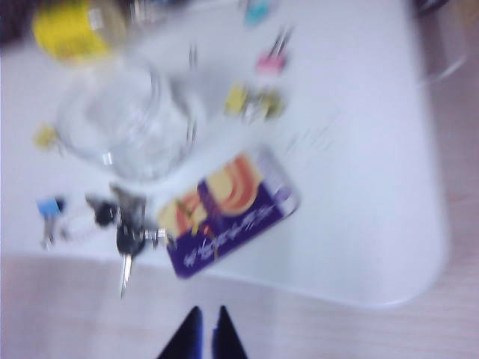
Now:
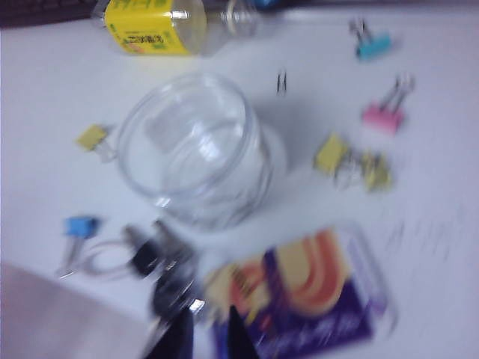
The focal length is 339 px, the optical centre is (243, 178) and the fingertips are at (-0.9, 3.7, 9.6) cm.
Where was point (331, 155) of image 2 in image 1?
[235, 100]
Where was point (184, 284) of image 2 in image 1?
[137, 222]
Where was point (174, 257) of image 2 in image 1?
[129, 207]
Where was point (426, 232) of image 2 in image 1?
[312, 135]
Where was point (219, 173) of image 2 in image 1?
[141, 124]
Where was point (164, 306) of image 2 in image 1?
[126, 243]
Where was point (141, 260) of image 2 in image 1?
[102, 214]
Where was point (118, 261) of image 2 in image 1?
[87, 223]
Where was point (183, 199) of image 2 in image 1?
[120, 153]
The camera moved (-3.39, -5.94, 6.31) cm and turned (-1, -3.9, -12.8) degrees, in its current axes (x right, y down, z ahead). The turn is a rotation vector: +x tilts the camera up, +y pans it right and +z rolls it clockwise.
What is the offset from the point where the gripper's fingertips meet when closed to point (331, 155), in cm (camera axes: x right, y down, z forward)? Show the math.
In image 1: (235, 100)
Lens distortion: small
Without the rotation = (235, 100) rotated by (1, 3.9, 12.8) degrees = (276, 96)
Parallax in y = 96 − 155 = -59 px
Pixels from centre = 96 − 178 = -82 px
Depth = (focal length × move down − pixels from centre × move ahead) / parallax = (339 × (-5.94) − (-82) × 6.31) / (-59) = (-2013.66 − (-517.42)) / (-59) = -1496.24 / (-59) = 25.4 cm
Right of the camera = (x − centre x) × depth / focal length = (331 − 243) × 25.4 / 339 = 6.6 cm
Down from the camera = (y − centre y) × depth / focal length = (155 − 178) × 25.4 / 339 = -1.7 cm
From the fingertips = (right, down, depth) − fingertips = (6.6, -1.7, 25.4) − (-0.9, 3.7, 9.6) = (7.5, -5.4, 15.8) cm
Between the fingers? no
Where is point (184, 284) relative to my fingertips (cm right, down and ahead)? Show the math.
In image 1: (137, 222)
Lens distortion: small
Without the rotation = (137, 222) rotated by (1, 3.9, 12.8) degrees = (156, 194)
Parallax in y = 194 − 284 = -90 px
Pixels from centre = 194 − 178 = 16 px
Depth = (focal length × move down − pixels from centre × move ahead) / parallax = (339 × (-5.94) − 16 × 6.31) / (-90) = (-2013.66 − 100.96) / (-90) = -2114.62 / (-90) = 23.5 cm
Right of the camera = (x − centre x) × depth / focal length = (184 − 243) × 23.5 / 339 = -4.1 cm
Down from the camera = (y − centre y) × depth / focal length = (284 − 178) × 23.5 / 339 = 7.3 cm
From the fingertips = (right, down, depth) − fingertips = (-4.1, 7.3, 23.5) − (-0.9, 3.7, 9.6) = (-3.2, 3.6, 13.9) cm
Between the fingers? no
